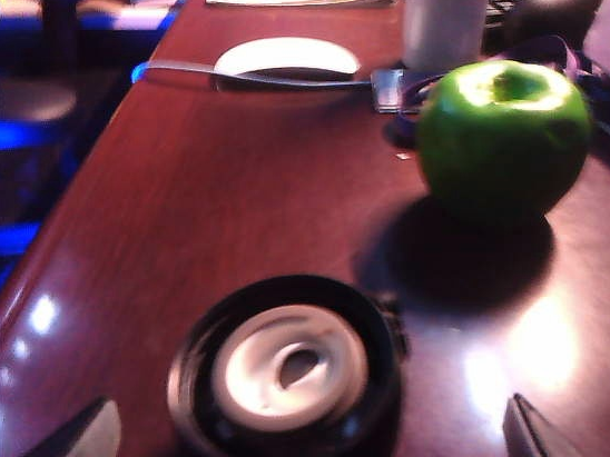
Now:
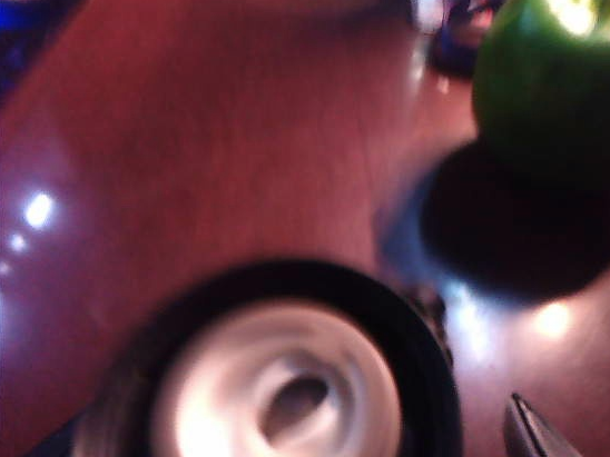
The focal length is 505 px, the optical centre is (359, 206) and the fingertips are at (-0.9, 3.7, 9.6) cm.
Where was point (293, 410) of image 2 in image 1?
[297, 369]
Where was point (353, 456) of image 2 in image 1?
[333, 389]
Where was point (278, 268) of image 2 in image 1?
[282, 283]
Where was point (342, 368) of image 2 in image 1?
[326, 341]
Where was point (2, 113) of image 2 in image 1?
[58, 209]
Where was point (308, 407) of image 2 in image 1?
[306, 367]
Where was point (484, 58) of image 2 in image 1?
[421, 134]
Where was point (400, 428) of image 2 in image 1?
[363, 375]
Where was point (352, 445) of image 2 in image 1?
[332, 385]
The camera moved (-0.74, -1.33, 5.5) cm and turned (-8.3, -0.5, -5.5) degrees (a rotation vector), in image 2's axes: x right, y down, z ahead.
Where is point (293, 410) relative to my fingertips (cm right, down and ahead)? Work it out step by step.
Same point in image 1: (297, 369)
Lens distortion: small
With the camera's turn undone = (297, 369) rotated by (8.3, 0.5, 5.5) degrees = (292, 285)
Parallax in y = 285 - 410 = -125 px
Pixels from centre = 285 - 206 = 79 px
Depth = (focal length × move down - pixels from centre × move ahead) / parallax = (505 × (-1.33) - 79 × 5.5) / (-125) = (-671.65 - 434.5) / (-125) = -1106.15 / (-125) = 8.8 cm
Right of the camera = (x - centre x) × depth / focal length = (293 - 359) × 8.8 / 505 = -1.2 cm
Down from the camera = (y - centre y) × depth / focal length = (410 - 206) × 8.8 / 505 = 3.6 cm
Offset = (right, down, depth) - fingertips = (-1.2, 3.6, 8.8) - (-0.9, 3.7, 9.6) = (-0.3, -0.1, -0.8) cm
If I closed now, would that point be between the fingertips? yes
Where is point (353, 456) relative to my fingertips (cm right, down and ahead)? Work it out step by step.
Same point in image 1: (333, 389)
Lens distortion: small
With the camera's turn undone = (333, 389) rotated by (8.3, 0.5, 5.5) degrees = (325, 307)
Parallax in y = 307 - 456 = -149 px
Pixels from centre = 307 - 206 = 101 px
Depth = (focal length × move down - pixels from centre × move ahead) / parallax = (505 × (-1.33) - 101 × 5.5) / (-149) = (-671.65 - 555.5) / (-149) = -1227.15 / (-149) = 8.2 cm
Right of the camera = (x - centre x) × depth / focal length = (353 - 359) × 8.2 / 505 = -0.1 cm
Down from the camera = (y - centre y) × depth / focal length = (456 - 206) × 8.2 / 505 = 4.1 cm
Offset = (right, down, depth) - fingertips = (-0.1, 4.1, 8.2) - (-0.9, 3.7, 9.6) = (0.8, 0.4, -1.4) cm
If I closed now, would that point be between the fingertips? yes
